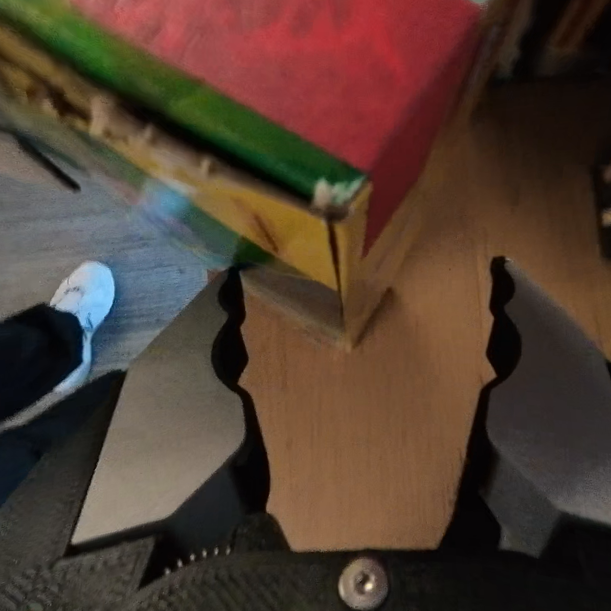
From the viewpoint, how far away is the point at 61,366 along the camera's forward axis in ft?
2.52

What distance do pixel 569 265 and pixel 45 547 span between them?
1.072 ft

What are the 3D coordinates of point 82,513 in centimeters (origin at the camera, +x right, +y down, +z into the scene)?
(-3.2, 3.1, 6.9)

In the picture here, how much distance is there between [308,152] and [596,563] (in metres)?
0.07

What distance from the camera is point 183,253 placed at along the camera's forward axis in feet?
3.43

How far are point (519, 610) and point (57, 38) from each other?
9.5 centimetres

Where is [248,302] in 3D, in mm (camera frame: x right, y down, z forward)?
(-39, -3, 317)

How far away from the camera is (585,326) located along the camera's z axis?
0.904ft

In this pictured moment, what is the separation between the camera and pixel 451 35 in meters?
0.06

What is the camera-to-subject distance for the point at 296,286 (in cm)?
11.6

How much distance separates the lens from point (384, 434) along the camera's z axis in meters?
0.29

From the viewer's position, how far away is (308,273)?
0.09 m

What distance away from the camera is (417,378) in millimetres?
292

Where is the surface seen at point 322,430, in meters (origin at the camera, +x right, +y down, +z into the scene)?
(0.015, 0.089, 0.299)

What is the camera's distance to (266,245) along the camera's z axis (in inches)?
3.57
